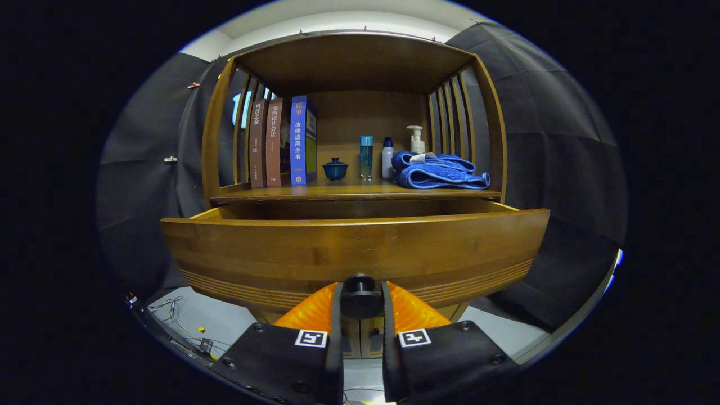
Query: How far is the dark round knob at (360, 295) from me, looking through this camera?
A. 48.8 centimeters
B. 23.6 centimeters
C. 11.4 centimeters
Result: C. 11.4 centimeters
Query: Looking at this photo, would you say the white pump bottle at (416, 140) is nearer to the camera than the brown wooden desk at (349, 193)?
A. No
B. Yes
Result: A. No
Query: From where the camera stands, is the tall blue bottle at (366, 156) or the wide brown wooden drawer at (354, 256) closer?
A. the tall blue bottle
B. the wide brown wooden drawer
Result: B. the wide brown wooden drawer
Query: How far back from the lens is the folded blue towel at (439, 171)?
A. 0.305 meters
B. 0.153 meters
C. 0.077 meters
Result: A. 0.305 meters
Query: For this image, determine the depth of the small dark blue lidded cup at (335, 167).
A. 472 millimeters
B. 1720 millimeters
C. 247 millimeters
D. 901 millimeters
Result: A. 472 millimeters
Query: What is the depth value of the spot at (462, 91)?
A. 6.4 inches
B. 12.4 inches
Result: B. 12.4 inches
